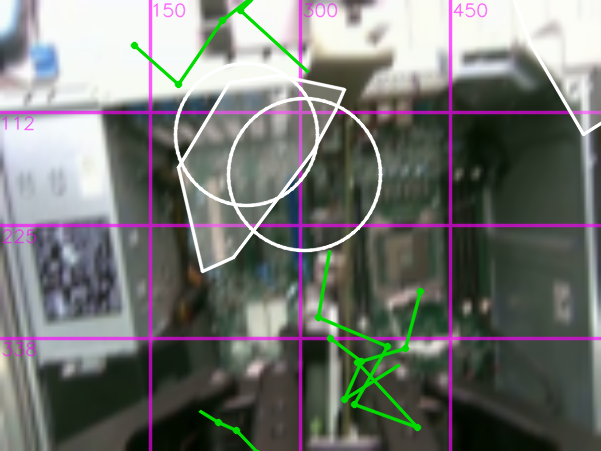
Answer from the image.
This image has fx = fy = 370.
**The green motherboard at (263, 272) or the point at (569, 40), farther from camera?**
the green motherboard at (263, 272)

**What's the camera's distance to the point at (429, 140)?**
approximately 39.8 centimeters

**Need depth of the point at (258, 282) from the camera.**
approximately 39.7 centimeters

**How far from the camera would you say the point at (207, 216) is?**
approximately 38.4 centimeters

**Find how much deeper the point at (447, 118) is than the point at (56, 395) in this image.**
approximately 15.0 centimeters

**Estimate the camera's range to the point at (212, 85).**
approximately 23.5 centimeters

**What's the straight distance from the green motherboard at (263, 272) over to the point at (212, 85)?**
approximately 20.4 centimeters

